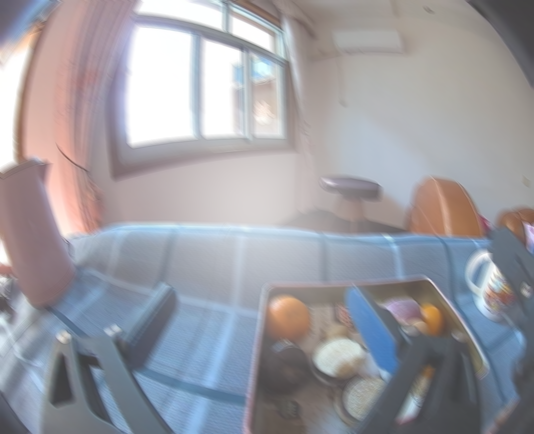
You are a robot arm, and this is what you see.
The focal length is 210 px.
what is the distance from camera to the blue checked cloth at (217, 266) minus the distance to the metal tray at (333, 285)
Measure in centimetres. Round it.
6
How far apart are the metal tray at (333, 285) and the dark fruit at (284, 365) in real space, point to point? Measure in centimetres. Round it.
10
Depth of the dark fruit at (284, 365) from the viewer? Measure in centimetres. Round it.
13
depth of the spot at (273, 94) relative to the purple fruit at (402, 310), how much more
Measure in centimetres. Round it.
164
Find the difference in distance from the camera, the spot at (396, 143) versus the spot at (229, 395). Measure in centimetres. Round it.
158
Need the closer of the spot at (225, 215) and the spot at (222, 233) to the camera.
spot at (222, 233)
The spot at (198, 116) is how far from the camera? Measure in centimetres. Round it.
119
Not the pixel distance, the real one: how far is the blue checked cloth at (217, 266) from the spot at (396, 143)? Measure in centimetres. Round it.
230
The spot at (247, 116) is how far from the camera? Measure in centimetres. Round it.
154
